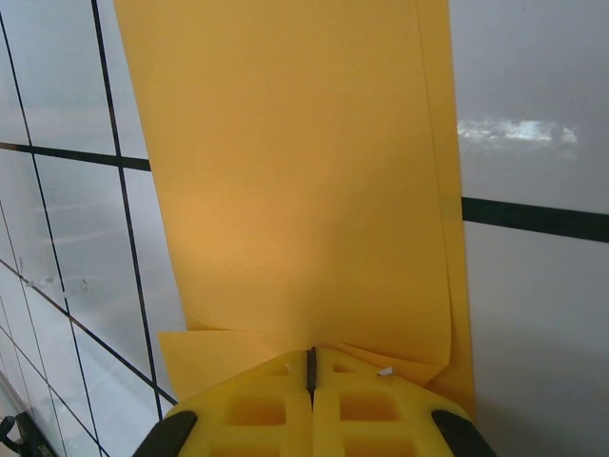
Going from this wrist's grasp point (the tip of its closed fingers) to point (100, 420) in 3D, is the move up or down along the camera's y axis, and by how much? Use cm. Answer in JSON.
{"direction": "down", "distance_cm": 8.8}

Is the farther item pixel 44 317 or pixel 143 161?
pixel 44 317

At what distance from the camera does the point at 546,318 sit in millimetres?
59

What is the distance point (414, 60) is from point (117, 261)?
0.146 meters

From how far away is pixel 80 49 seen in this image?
0.450ft

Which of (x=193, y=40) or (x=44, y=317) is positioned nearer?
(x=193, y=40)

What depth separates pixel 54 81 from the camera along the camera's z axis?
0.159 m

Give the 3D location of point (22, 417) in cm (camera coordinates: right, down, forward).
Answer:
(-32.8, 21.5, 43.3)

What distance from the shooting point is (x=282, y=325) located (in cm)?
10.1

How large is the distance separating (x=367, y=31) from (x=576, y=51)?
0.032 meters

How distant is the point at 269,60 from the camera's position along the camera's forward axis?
0.269 feet

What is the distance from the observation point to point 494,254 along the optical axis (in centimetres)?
6.2

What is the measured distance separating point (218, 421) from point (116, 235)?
118 mm

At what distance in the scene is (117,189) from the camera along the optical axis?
5.71 inches

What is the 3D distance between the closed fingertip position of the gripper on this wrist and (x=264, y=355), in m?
0.021

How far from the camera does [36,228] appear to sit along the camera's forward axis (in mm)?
231

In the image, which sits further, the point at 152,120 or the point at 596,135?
the point at 152,120

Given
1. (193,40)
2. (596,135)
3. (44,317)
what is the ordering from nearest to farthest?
(596,135)
(193,40)
(44,317)

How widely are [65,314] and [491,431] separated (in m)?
0.249

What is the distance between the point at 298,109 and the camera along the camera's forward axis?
8.0 cm

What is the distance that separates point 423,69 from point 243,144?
0.156 ft

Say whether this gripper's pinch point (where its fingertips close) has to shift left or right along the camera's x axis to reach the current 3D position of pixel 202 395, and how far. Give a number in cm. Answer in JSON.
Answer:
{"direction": "left", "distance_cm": 2.1}

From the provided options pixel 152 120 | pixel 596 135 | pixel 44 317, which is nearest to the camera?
pixel 596 135

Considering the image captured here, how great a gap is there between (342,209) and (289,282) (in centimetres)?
2.6

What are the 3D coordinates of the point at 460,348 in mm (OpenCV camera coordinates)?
(29, 22, 70)

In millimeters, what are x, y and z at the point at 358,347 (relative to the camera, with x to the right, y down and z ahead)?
(12, 26, 86)

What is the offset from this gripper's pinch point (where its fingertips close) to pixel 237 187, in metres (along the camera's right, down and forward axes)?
(-0.020, -0.046, 0.006)
